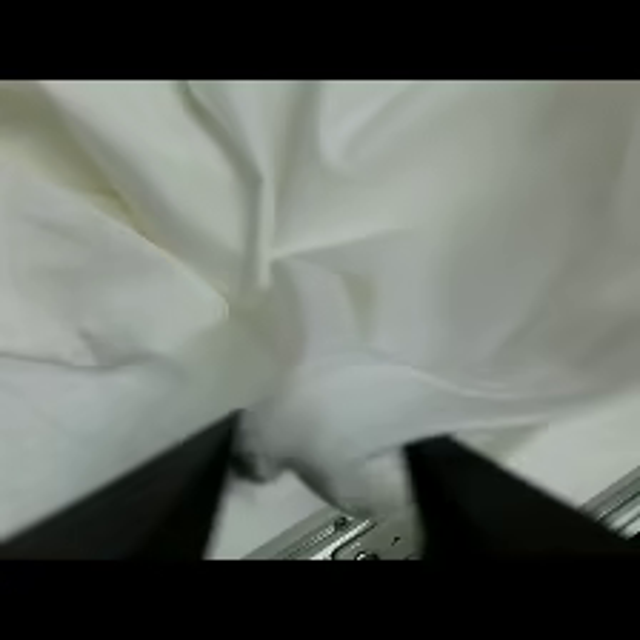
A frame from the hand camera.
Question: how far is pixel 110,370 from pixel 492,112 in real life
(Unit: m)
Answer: Estimated: 0.243 m.

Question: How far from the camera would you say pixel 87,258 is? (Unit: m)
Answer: 0.311 m.

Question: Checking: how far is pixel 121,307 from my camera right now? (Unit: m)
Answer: Roughly 0.326 m.

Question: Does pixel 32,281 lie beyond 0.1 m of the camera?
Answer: yes

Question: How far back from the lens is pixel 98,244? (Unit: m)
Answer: Depth: 0.310 m.

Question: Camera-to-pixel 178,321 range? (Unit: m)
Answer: 0.341 m from the camera.

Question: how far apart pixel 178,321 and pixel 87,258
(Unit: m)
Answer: Roughly 0.055 m in a straight line.

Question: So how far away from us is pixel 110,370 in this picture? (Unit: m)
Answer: Approximately 0.337 m.

